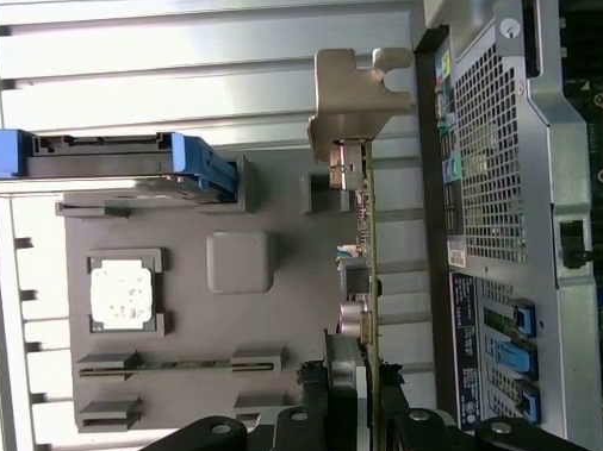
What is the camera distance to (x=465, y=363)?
0.336 m

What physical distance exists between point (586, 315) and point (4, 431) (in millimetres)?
408

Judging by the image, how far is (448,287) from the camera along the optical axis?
0.337 metres

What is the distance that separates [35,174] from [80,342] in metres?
0.190

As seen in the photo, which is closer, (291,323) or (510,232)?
(510,232)

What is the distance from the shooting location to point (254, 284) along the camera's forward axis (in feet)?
0.698

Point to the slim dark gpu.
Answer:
(365,239)

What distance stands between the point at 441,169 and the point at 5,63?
0.336 metres

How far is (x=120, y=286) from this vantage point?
34.0cm

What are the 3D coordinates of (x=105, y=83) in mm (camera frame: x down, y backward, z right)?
(-107, -366, -148)

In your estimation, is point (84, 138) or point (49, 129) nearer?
point (84, 138)

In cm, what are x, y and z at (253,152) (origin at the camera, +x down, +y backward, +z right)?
(-5.4, -35.6, -3.6)

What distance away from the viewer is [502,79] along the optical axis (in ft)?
0.751

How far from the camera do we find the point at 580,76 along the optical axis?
0.332 m

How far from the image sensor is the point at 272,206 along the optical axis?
35.4 cm

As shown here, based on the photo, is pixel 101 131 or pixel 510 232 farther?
pixel 101 131

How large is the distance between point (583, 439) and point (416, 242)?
7.44 inches

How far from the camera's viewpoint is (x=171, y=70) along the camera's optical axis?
0.364 meters
